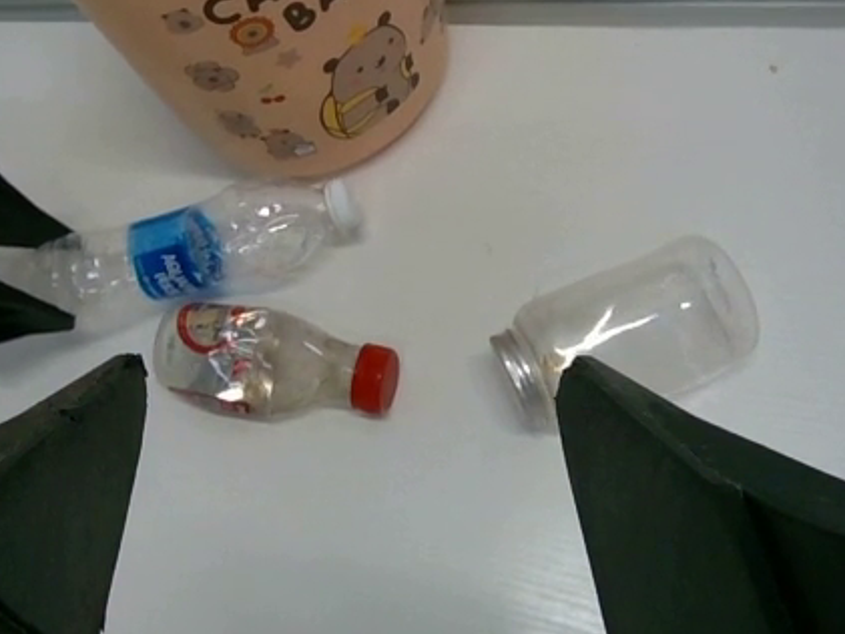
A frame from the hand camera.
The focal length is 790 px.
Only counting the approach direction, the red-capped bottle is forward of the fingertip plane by nineteen centimetres.
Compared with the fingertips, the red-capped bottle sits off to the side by seven centimetres to the left.
